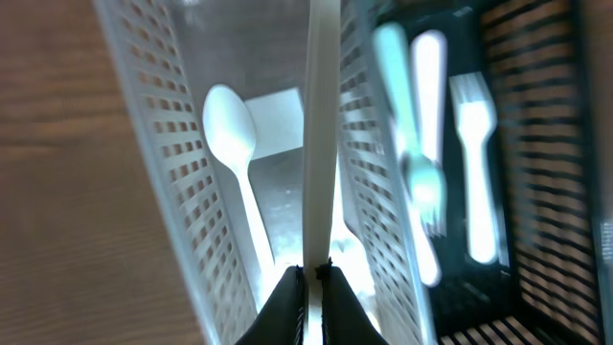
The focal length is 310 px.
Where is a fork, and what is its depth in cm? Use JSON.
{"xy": [471, 97], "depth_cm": 24.5}
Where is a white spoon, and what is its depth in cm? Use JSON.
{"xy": [228, 126], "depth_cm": 23.5}
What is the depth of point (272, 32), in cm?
23.7
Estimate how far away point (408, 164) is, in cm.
24.2
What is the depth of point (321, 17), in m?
0.064
